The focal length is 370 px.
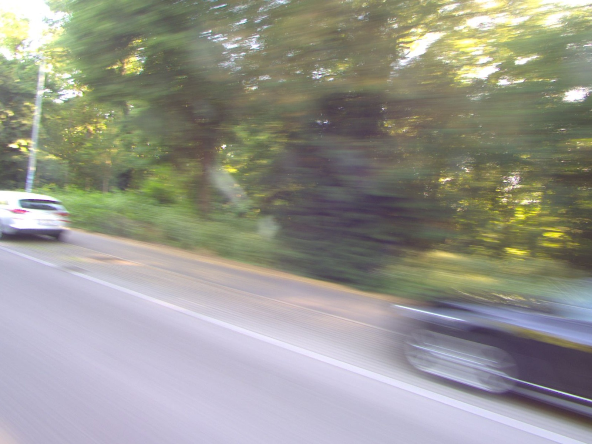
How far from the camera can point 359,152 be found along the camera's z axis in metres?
8.55

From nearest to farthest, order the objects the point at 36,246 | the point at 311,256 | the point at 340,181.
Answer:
the point at 340,181
the point at 311,256
the point at 36,246

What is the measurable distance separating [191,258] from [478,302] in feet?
30.9

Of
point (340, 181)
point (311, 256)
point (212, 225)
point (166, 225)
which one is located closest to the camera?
point (340, 181)

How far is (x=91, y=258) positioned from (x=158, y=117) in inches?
161

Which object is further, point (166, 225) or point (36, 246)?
point (166, 225)

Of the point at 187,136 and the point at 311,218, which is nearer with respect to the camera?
the point at 311,218

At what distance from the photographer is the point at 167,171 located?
15469mm

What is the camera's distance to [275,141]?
11.1 meters

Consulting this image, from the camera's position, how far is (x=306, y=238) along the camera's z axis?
1079cm

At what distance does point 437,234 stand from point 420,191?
1.02 meters

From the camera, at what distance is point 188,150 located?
15.3m

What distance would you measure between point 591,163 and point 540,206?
1.19 metres

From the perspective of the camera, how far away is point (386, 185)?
26.1 feet

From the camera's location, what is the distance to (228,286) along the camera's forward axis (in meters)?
8.24

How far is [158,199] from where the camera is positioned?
18795 millimetres

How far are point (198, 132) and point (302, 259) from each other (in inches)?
271

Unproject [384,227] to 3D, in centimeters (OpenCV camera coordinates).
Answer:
(224, 13, 915)

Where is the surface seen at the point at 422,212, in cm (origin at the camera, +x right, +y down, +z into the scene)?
(313, -23, 893)

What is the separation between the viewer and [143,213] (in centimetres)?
1749

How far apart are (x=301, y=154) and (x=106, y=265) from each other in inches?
227

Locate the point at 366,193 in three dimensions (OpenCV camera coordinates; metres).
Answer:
(1.62, -0.62, 8.35)
